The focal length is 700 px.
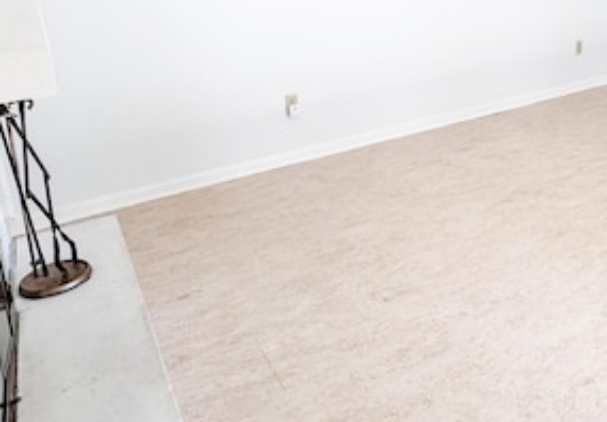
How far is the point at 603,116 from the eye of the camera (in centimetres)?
484

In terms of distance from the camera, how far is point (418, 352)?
2483mm

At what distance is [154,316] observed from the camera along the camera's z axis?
2918mm

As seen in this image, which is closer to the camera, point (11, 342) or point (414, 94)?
point (11, 342)

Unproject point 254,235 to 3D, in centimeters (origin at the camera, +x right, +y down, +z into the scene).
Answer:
(-22, 11, 352)

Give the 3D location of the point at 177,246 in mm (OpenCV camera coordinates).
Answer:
(-569, 155, 3488)

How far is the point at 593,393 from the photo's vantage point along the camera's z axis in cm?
216

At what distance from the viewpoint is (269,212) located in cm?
377

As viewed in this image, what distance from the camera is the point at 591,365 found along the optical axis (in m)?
2.28

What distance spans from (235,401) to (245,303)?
597 mm

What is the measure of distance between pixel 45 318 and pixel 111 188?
1.36 meters

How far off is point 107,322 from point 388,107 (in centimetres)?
259

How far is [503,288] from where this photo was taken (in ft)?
9.20

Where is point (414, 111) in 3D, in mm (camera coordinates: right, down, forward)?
(776, -690, 4759)

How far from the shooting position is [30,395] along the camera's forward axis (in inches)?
91.0

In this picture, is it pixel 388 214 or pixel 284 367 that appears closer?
pixel 284 367

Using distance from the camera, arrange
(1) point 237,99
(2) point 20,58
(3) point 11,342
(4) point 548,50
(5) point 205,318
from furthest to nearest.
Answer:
1. (4) point 548,50
2. (1) point 237,99
3. (5) point 205,318
4. (3) point 11,342
5. (2) point 20,58

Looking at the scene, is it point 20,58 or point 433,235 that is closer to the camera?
point 20,58

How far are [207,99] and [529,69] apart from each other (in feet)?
8.54

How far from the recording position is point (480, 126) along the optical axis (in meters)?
4.83

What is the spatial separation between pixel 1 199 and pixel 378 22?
92.1 inches

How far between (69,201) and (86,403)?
6.04 ft

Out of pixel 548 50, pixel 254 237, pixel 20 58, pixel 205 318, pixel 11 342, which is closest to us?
pixel 20 58
